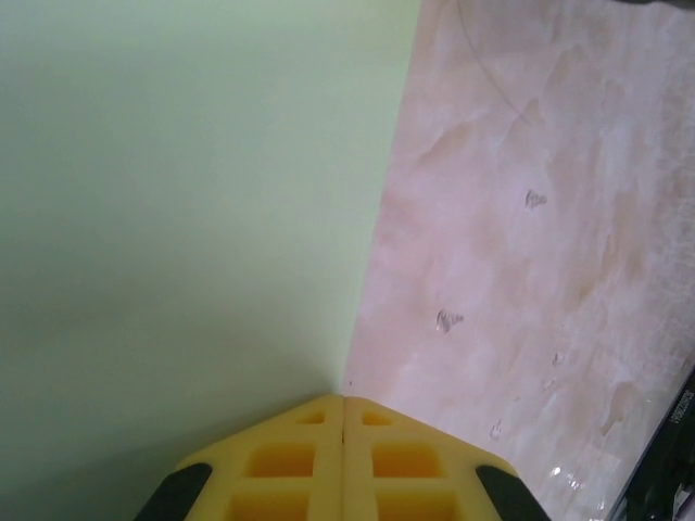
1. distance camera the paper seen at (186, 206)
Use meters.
0.068
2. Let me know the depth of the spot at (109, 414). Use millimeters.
65
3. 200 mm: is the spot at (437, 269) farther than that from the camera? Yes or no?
No.
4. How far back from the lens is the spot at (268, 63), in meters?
0.073
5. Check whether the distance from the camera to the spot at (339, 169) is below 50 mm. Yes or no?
No.
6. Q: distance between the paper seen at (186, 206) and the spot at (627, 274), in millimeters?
220
